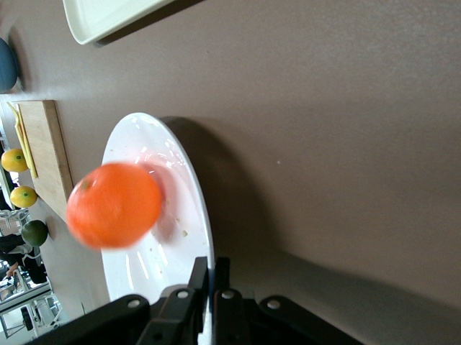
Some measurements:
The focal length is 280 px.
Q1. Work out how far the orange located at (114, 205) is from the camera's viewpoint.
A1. ~19.9cm

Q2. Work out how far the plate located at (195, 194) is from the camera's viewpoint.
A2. ~15.3cm

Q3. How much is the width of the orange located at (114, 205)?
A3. ~7.3cm

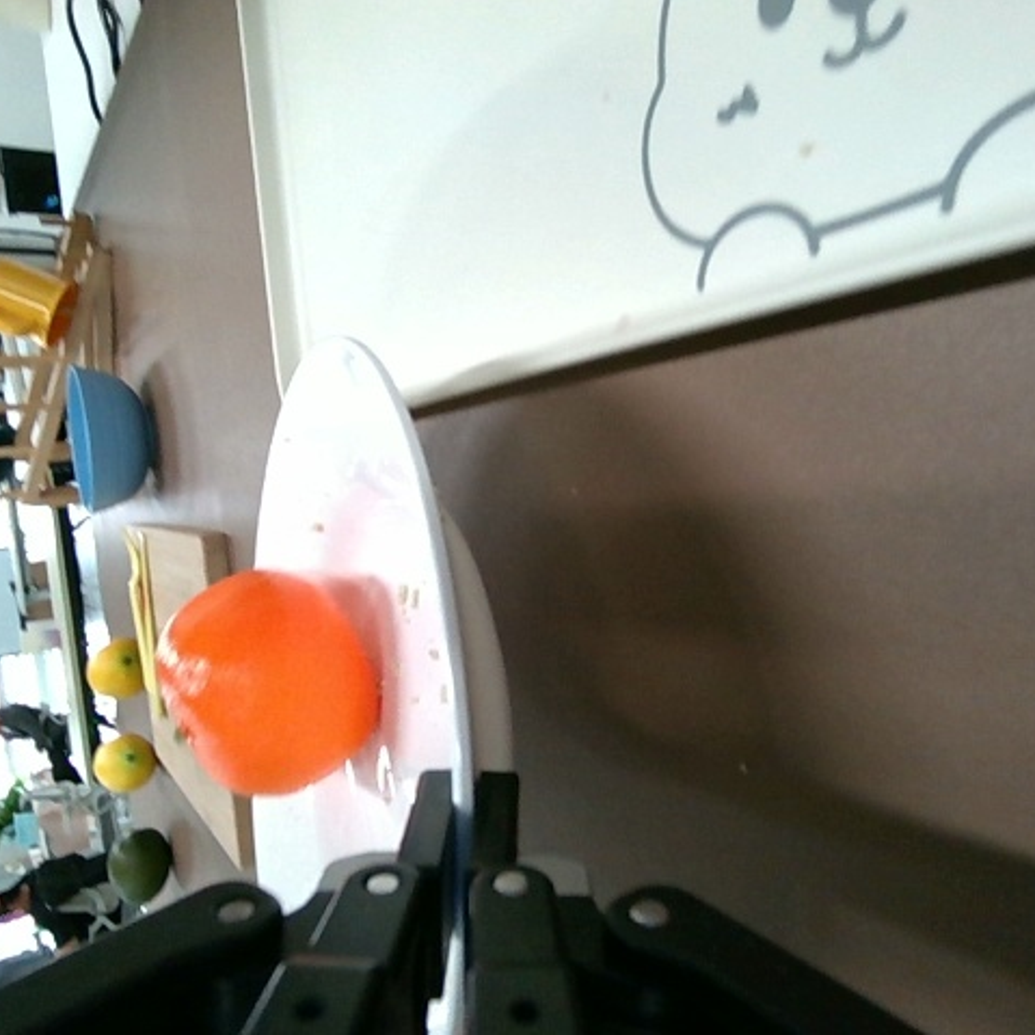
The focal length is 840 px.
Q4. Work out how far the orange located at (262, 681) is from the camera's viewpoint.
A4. ~23.7cm

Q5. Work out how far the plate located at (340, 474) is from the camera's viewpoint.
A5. ~25.0cm

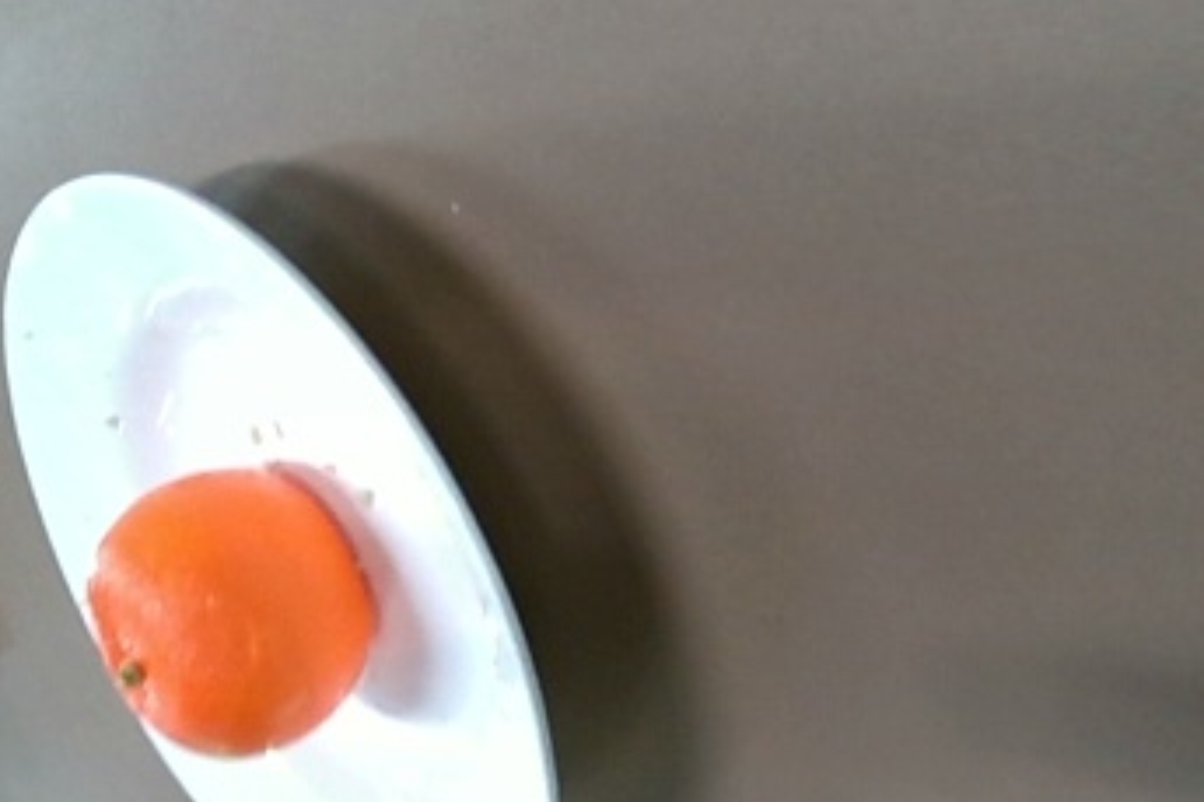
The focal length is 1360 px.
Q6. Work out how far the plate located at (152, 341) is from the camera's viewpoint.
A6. ~35.7cm

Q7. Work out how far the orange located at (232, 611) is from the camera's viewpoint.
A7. ~31.8cm

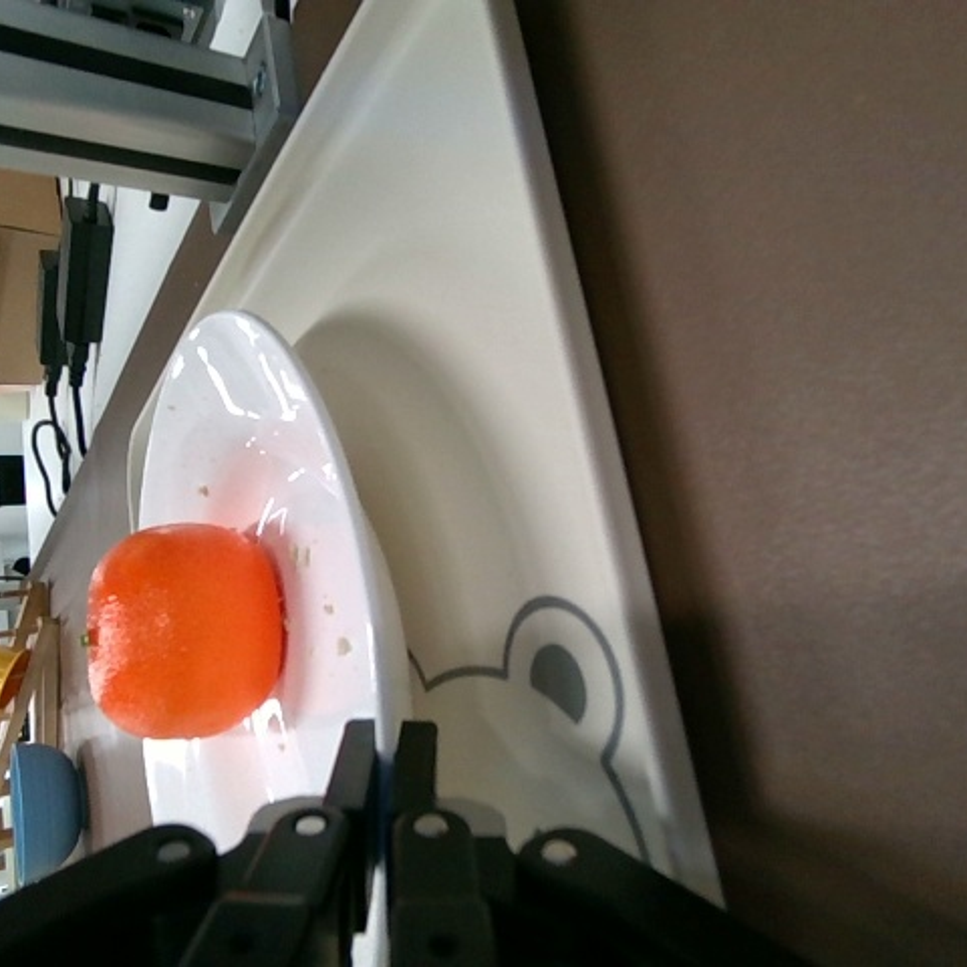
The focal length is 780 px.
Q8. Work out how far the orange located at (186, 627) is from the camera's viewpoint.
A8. ~23.0cm

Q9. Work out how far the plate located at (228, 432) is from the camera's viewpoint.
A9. ~25.1cm

